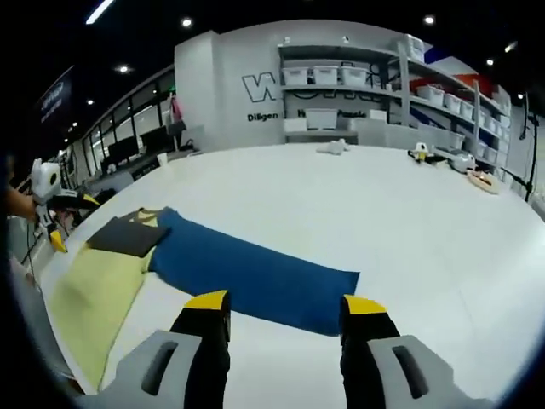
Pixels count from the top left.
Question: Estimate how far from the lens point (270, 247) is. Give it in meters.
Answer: 0.268 m

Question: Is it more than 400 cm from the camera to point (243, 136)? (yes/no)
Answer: no

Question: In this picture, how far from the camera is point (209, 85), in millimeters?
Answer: 1909 mm

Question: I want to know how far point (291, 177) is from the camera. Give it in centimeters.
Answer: 51.3 cm

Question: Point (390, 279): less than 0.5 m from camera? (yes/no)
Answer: yes

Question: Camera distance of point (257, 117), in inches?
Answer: 92.5 in

